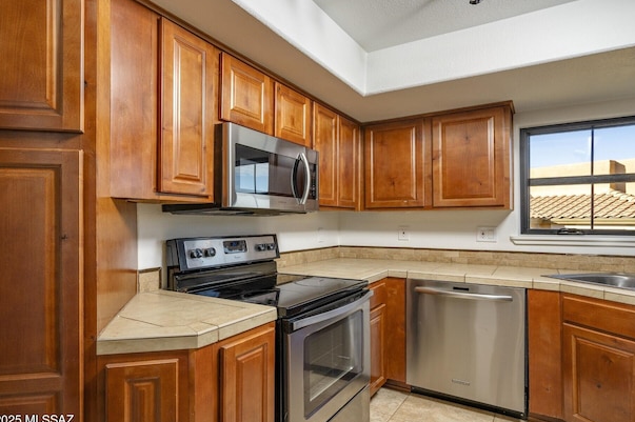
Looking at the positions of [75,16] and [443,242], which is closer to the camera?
[75,16]

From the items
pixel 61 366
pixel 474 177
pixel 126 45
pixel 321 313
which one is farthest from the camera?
pixel 474 177

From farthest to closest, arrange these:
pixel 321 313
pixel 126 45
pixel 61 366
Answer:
pixel 321 313
pixel 126 45
pixel 61 366

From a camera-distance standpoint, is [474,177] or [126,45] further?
[474,177]

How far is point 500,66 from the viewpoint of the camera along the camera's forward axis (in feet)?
6.34

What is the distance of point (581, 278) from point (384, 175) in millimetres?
1438

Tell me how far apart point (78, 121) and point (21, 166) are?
0.19m

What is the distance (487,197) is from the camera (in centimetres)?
248

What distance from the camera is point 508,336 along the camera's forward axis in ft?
6.95

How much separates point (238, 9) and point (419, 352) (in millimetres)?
2183

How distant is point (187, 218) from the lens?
1938 mm

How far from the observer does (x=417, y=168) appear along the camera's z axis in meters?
2.73

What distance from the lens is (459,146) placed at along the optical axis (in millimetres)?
2573

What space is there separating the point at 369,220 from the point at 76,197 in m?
2.45

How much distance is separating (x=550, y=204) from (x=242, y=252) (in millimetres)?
2167

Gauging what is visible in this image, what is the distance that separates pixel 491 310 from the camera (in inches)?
85.0

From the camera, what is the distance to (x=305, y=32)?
1773 millimetres

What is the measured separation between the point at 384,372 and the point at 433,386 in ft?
1.04

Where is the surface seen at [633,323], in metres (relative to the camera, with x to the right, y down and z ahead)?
(1.48, 0.53, 1.70)

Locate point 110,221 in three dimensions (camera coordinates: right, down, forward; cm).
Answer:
(-69, 4, 123)

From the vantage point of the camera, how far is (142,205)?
1.73 m

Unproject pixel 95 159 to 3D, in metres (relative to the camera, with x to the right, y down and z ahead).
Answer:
(-0.66, -0.15, 1.10)
